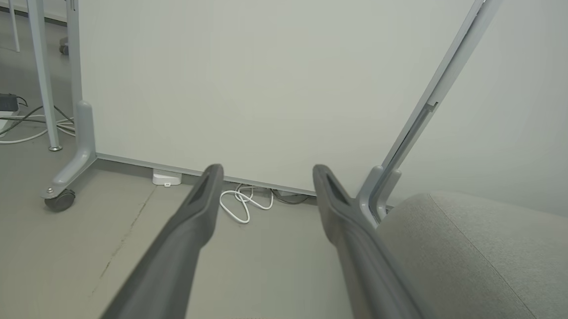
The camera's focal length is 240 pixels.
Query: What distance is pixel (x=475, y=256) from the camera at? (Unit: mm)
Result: 428 mm
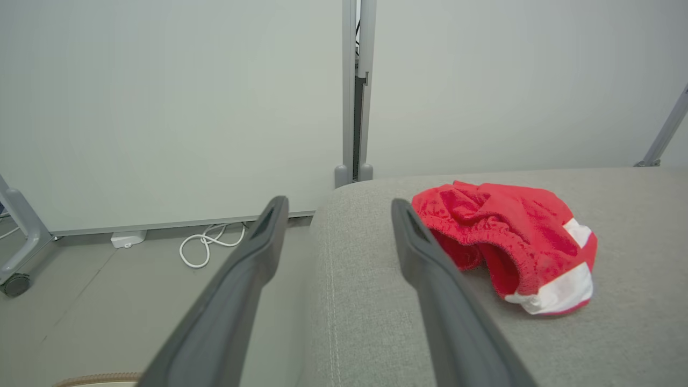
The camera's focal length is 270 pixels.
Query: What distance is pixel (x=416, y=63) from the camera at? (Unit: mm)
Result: 645 mm
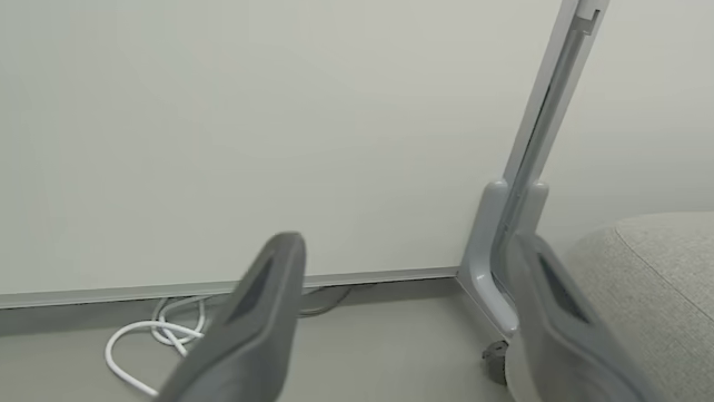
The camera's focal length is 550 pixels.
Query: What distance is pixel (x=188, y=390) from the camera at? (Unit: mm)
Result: 75 mm
